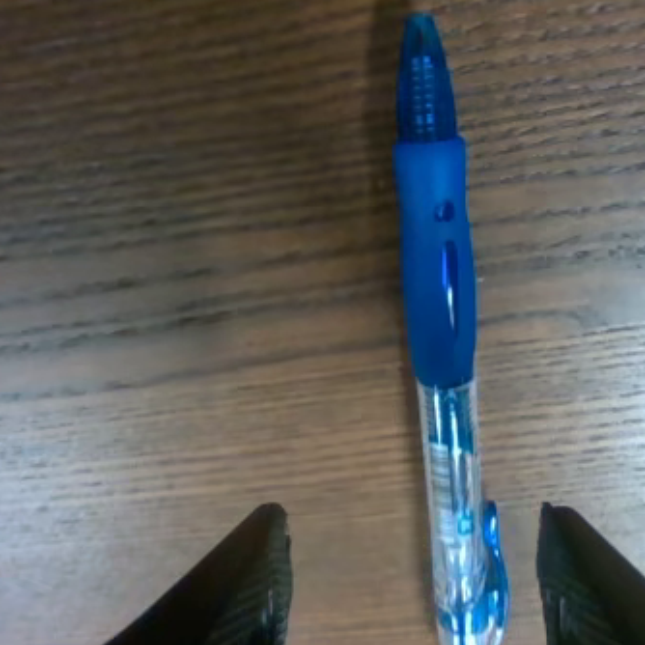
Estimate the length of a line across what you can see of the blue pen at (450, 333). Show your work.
Real span ≈ 1.1 cm
Edges: (409, 338), (476, 331)
Span in the image = sqrt((476 - 409)^2 + (338 - 331)^2) = 67 px
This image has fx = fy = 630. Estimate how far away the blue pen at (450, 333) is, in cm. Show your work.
Distance = focal length * real span / span in the image = 630 * 1.1 / 67 = 10.3 cm
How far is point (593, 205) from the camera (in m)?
0.104
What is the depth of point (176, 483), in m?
0.132
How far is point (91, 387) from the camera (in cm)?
12.3
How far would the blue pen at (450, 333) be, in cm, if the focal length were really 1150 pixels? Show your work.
Distance = focal length * real span / span in the image = 1150 * 1.1 / 67 = 18.9 cm
